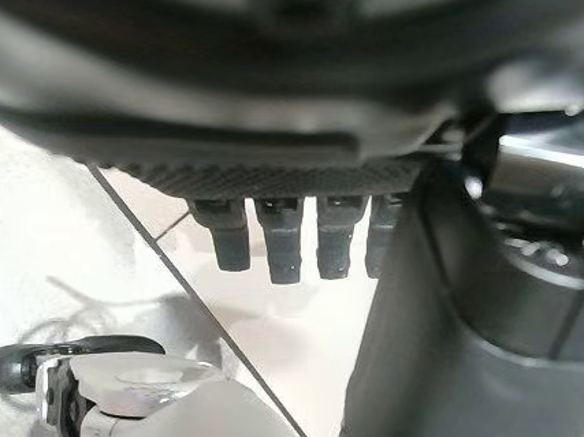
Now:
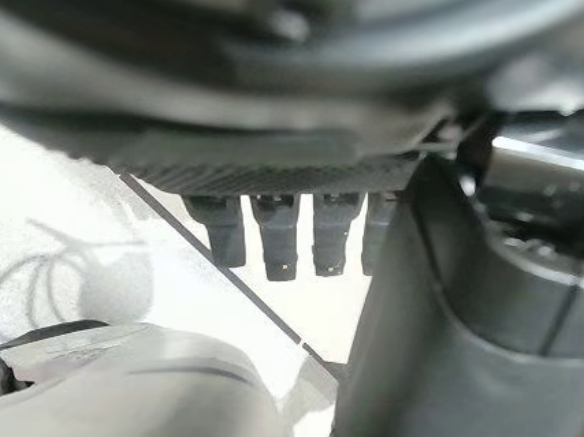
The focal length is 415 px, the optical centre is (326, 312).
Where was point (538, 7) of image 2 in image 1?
moved
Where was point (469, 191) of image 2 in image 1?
on the gripper
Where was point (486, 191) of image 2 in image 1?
on the gripper
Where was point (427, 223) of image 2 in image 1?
on the gripper
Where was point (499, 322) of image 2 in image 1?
on the gripper
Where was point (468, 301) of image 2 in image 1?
on the gripper
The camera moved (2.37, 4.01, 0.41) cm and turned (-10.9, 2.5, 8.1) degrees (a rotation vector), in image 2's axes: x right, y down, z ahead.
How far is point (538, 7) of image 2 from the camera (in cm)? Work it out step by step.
Same point in image 1: it moved, so can't triangulate
Estimated depth ≈ 4.3 cm
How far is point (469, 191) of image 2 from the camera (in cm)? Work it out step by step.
Same point in image 1: it moves with the camera, so can't triangulate
Estimated depth ≈ 4.9 cm
